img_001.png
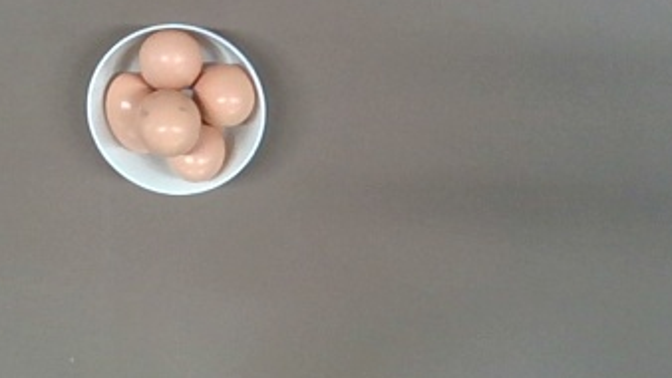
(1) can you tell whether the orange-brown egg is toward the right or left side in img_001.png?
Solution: left
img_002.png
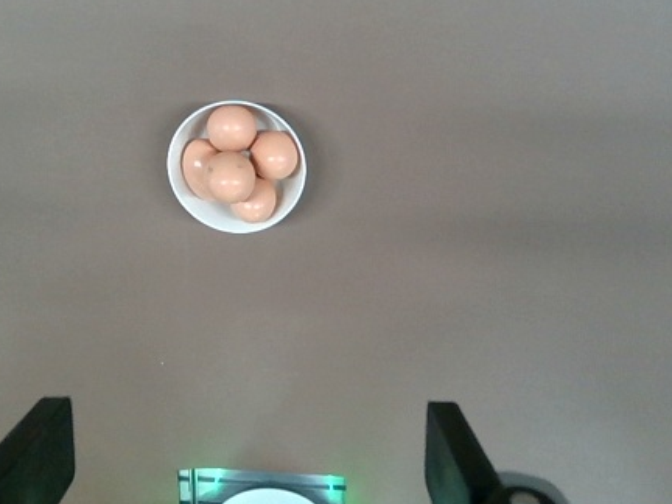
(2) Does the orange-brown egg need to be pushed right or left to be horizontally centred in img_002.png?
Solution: right
